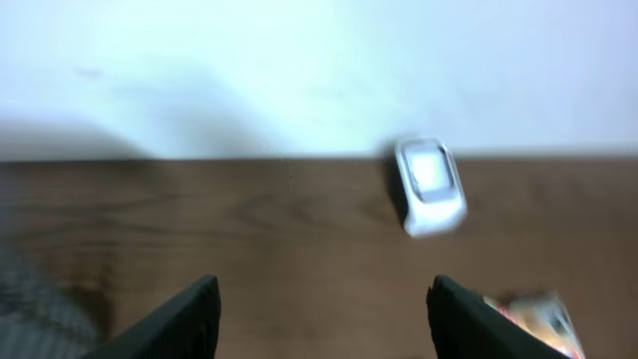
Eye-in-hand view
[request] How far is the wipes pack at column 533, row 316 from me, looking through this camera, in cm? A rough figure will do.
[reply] 40
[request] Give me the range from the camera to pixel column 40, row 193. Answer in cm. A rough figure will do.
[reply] 46
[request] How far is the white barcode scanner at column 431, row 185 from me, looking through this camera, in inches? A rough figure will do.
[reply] 18
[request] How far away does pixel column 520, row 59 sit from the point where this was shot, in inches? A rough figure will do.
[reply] 17
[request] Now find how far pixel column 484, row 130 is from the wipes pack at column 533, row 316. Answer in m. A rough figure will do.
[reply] 0.31
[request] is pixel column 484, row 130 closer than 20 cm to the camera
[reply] Nope
